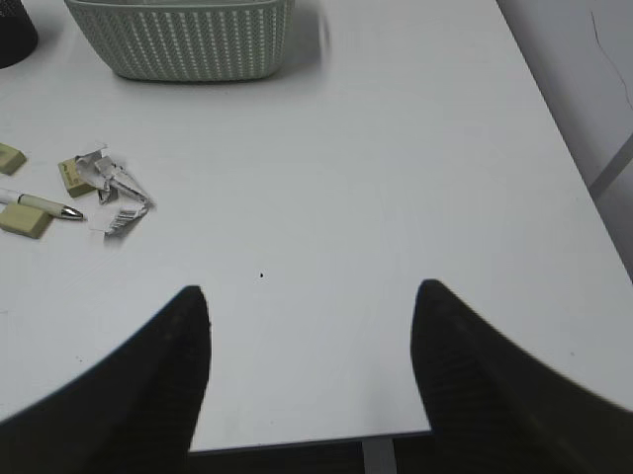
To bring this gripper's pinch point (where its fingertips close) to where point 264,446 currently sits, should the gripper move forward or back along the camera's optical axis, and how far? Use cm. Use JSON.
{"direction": "forward", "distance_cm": 18.3}

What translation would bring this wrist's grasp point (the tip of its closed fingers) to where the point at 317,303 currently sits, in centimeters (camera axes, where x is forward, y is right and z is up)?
(23.2, 0.0, -3.6)

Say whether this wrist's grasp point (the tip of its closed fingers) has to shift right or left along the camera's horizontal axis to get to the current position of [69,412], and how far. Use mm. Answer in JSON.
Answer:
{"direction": "left", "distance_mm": 34}

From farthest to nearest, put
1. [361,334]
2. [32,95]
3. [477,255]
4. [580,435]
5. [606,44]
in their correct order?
[32,95] → [606,44] → [477,255] → [361,334] → [580,435]

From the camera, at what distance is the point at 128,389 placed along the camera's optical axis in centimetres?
7.5

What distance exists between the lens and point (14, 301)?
1.161 ft

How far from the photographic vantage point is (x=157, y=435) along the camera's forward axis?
0.084 metres

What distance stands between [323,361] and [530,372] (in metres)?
0.263

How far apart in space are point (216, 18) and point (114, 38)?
96 mm

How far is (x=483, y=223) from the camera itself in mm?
393

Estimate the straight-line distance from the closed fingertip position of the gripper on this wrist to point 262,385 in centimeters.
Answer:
22.1

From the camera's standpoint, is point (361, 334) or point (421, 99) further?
point (421, 99)

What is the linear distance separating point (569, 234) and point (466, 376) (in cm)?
34.6

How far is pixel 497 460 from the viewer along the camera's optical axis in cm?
7.4

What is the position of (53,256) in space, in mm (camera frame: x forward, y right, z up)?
(374, -203, -28)

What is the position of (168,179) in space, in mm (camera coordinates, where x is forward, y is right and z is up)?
(416, -129, 34)

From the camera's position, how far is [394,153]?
43.3 centimetres

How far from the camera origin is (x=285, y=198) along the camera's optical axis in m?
0.405

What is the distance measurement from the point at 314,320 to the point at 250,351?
49 mm

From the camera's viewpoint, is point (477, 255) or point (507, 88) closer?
point (477, 255)

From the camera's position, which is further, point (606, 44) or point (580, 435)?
point (606, 44)

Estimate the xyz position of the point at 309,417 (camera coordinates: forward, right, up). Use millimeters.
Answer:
(311, -6, -127)

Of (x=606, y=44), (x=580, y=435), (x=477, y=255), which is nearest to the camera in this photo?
(x=580, y=435)

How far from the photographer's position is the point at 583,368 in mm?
330

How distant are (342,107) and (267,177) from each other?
109mm

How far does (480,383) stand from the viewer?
0.082 meters

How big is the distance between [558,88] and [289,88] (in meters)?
0.266
